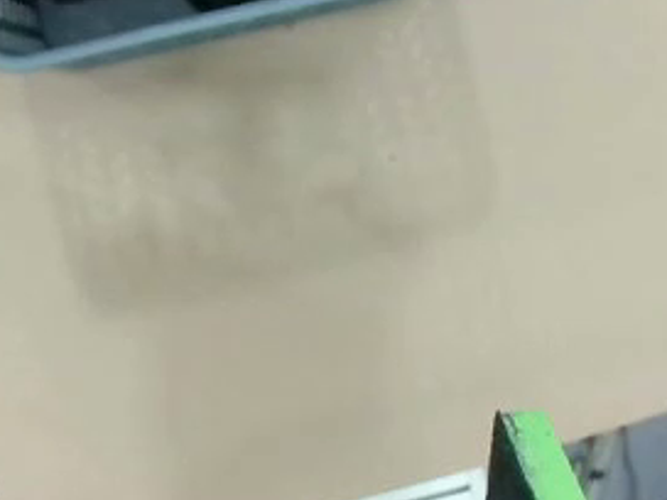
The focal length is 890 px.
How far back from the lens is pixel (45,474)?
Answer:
~0.464 m
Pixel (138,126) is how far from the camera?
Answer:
~0.449 m
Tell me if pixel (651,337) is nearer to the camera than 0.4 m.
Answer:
no
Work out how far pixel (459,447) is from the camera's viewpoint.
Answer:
~0.492 m
